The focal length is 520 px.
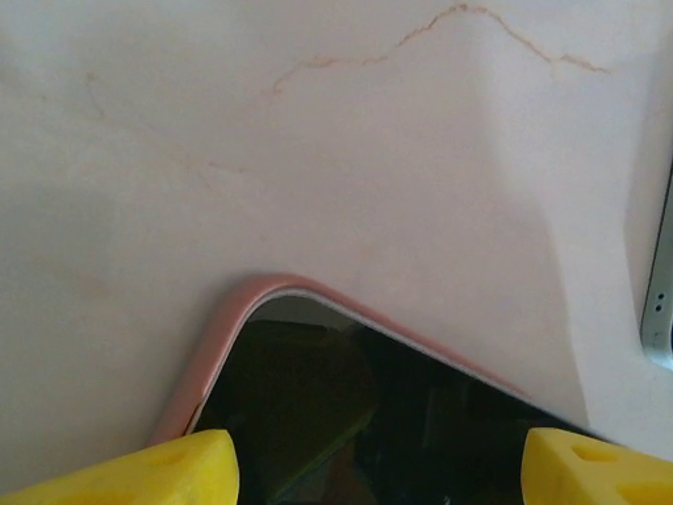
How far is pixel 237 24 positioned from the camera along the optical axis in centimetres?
10.9

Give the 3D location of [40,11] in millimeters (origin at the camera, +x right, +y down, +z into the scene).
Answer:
(-51, -41, 92)

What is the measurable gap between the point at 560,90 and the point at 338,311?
0.350 ft

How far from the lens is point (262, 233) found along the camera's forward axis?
112 millimetres

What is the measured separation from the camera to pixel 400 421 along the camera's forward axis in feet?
0.406

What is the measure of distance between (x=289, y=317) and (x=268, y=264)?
0.49 inches

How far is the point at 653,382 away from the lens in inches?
7.53

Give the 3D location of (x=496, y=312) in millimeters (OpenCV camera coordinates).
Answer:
(46, 17, 147)

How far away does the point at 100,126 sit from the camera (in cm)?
9.7

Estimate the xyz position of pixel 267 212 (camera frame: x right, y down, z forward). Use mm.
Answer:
(-15, -9, 113)

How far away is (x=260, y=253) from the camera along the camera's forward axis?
0.112 m

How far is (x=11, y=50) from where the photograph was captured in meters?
0.090

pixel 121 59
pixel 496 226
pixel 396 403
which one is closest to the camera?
pixel 121 59

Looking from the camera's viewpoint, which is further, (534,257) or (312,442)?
(534,257)

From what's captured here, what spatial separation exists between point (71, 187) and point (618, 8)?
0.603ft

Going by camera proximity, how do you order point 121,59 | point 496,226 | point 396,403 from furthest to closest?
1. point 496,226
2. point 396,403
3. point 121,59

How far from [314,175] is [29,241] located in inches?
2.24

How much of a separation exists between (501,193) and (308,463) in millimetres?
91

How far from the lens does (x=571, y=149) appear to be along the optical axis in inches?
6.45

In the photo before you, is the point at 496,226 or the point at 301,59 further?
the point at 496,226

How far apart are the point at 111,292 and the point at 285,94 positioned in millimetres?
55

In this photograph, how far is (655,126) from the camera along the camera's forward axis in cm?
18.9

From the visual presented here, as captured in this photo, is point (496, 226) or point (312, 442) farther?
point (496, 226)
